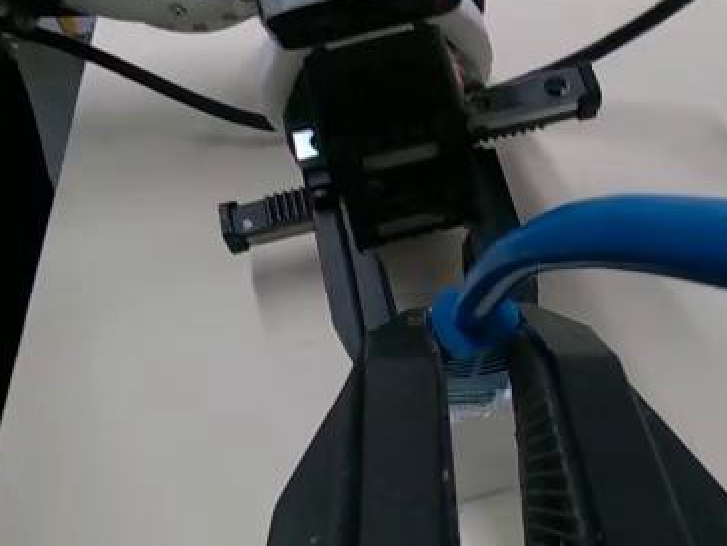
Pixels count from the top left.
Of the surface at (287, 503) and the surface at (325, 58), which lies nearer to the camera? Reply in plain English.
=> The surface at (287, 503), by the look of it.
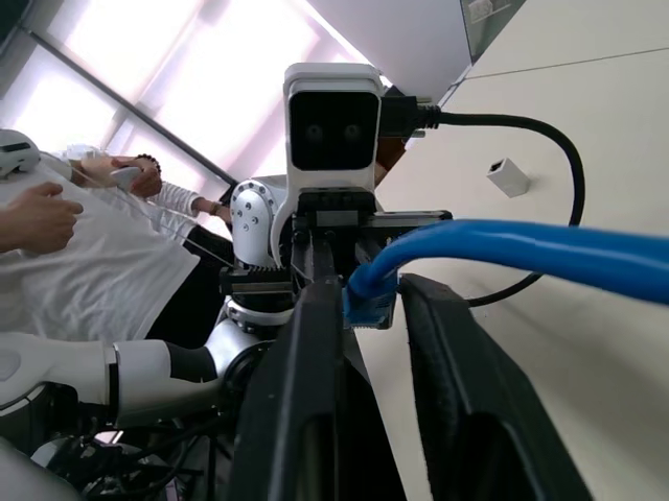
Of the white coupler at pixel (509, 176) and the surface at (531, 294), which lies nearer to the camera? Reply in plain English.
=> The surface at (531, 294), by the look of it.
